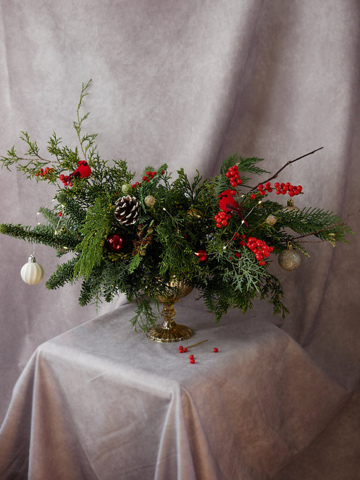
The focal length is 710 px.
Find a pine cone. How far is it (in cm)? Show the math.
Location: (127, 210)
Edge pixels: (126, 224), (127, 195)
Apparent size = √((127 - 126)² + (224 - 195)²) = 29 px
Actual size ≈ 5.5 cm
Depth = focal length × actual size / apparent size = 710 × 5.5 / 29 = 134.7 cm
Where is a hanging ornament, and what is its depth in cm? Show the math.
Location: (32, 271)
Edge pixels: (31, 254), (32, 284)
Apparent size = √((32 - 31)² + (284 - 254)²) = 30 px
Actual size ≈ 6.2 cm
Depth = focal length × actual size / apparent size = 710 × 6.2 / 30 = 146.7 cm
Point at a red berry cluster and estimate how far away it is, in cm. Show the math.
Location: (279, 189)
Edge pixels: (250, 195), (302, 188)
Apparent size = √((302 - 250)² + (195 - 188)²) = 52 px
Actual size ≈ 10.3 cm
Depth = focal length × actual size / apparent size = 710 × 10.3 / 52 = 140.6 cm
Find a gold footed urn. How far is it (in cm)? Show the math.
Location: (169, 314)
Edge pixels: (165, 342), (177, 281)
Apparent size = √((177 - 165)² + (342 - 281)²) = 62 px
Actual size ≈ 13.5 cm
Depth = focal length × actual size / apparent size = 710 × 13.5 / 62 = 154.6 cm
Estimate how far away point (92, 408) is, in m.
1.393
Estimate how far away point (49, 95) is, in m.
1.886
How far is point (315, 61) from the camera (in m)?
1.722
